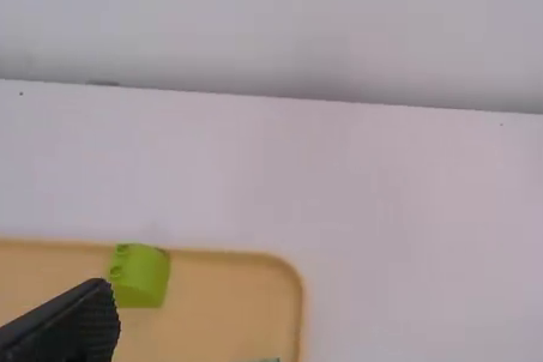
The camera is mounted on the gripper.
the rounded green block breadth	4 cm.
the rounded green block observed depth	31 cm.
